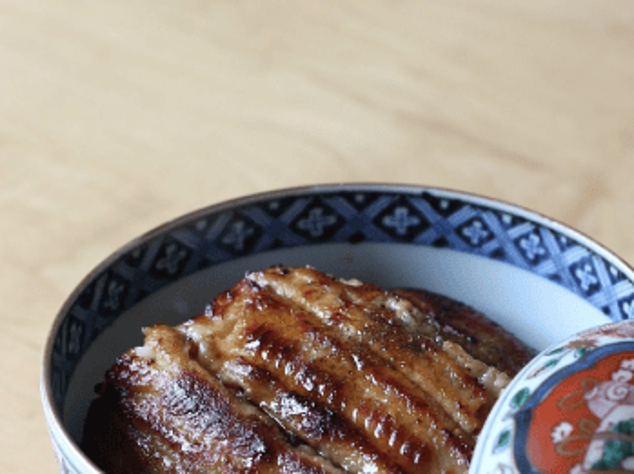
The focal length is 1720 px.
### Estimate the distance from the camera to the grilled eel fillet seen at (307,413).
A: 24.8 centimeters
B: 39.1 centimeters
B

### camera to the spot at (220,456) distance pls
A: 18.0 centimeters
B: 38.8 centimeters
B

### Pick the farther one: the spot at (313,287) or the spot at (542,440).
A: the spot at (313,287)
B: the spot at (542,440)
A

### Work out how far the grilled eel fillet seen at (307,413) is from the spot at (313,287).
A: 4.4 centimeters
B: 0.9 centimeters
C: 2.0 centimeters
A

